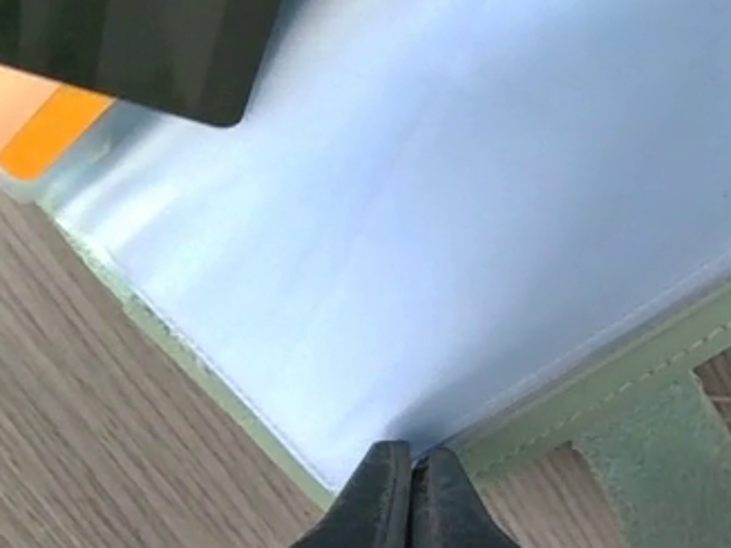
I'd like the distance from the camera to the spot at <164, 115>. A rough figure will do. Estimated at 13 centimeters.
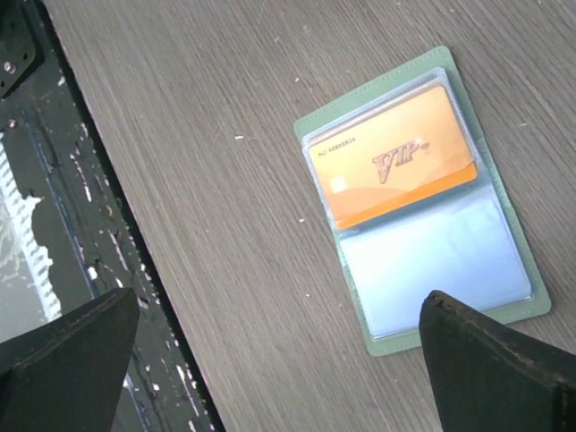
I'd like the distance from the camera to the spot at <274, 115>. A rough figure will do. Estimated at 34 centimeters.
